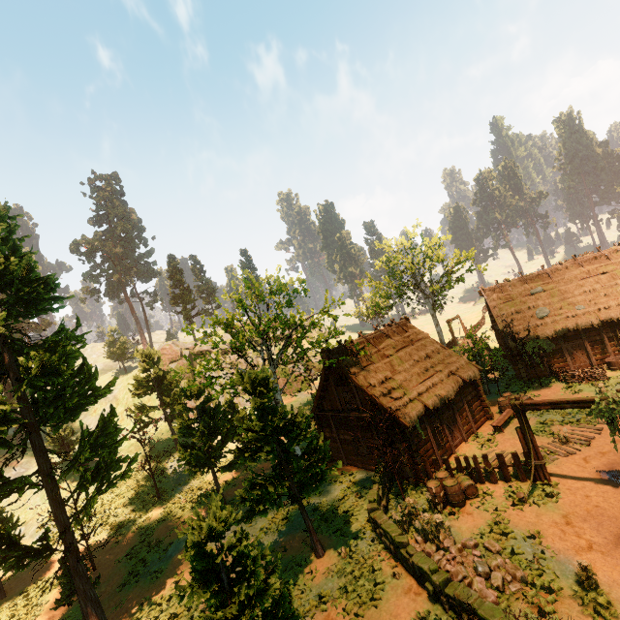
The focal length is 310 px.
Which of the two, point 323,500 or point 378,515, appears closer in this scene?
point 378,515

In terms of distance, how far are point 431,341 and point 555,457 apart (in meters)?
9.47

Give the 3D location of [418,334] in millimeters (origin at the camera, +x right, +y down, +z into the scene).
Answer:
(8091, 1834, 23016)

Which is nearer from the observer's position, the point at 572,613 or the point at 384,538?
the point at 572,613

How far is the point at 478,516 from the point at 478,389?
374 inches

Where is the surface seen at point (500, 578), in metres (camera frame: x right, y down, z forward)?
(5.90, 8.33, 9.60)

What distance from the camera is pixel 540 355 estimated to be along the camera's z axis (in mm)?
24625

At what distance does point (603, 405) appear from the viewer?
37.5 ft

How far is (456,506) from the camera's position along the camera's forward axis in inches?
534

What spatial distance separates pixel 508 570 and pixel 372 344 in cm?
1279

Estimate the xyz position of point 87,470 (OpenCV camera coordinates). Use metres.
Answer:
(-12.67, 9.14, 17.67)

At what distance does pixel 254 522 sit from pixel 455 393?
47.1 ft

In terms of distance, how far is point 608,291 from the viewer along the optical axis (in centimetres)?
2334

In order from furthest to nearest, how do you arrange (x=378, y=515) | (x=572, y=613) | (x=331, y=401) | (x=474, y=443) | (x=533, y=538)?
(x=331, y=401), (x=474, y=443), (x=378, y=515), (x=533, y=538), (x=572, y=613)

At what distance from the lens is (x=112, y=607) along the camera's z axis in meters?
16.7

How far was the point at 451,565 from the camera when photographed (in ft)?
35.1

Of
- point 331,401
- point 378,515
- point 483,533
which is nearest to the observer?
point 483,533

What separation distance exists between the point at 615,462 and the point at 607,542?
4.87 metres

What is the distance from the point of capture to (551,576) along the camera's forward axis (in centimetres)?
951

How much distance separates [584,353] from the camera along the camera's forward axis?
77.2 ft

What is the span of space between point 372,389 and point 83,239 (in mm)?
68316

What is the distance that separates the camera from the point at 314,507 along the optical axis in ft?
57.0
